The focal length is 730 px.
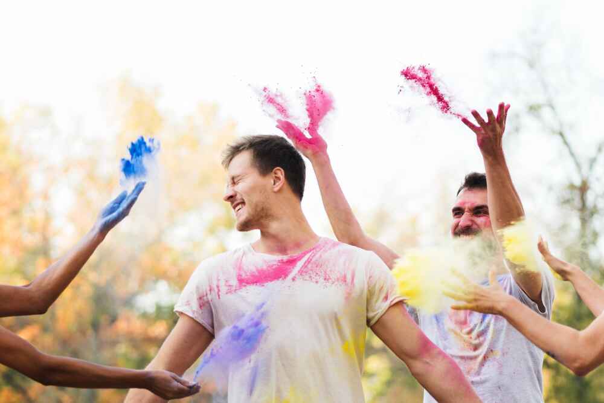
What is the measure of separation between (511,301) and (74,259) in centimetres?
212

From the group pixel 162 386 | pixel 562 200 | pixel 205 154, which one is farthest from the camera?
pixel 205 154

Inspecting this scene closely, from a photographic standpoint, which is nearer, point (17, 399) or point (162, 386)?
point (162, 386)

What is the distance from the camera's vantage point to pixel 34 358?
342 cm

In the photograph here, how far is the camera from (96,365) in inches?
136

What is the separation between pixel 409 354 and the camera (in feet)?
10.9

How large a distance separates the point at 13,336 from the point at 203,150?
48.2ft

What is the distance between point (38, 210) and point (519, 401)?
1958cm

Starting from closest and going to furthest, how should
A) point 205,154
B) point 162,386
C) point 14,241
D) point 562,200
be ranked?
1. point 162,386
2. point 562,200
3. point 205,154
4. point 14,241

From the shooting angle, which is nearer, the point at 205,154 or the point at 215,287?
the point at 215,287

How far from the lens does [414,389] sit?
21406mm

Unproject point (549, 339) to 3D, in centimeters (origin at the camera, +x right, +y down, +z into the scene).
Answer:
(105, 58, 307)

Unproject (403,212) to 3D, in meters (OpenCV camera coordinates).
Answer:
(2.63, 0.30, 18.81)

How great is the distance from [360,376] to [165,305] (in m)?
16.6

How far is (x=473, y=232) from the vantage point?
4242 mm

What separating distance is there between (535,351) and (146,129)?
16.3m

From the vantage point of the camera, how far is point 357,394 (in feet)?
10.6

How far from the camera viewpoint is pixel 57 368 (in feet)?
11.3

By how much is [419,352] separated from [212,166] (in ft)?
49.4

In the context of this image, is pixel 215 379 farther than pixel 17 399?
No

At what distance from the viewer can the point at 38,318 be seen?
68.7ft

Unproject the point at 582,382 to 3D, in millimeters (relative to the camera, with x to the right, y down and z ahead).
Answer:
(5896, 3795, 15273)

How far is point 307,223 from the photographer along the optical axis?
372 centimetres
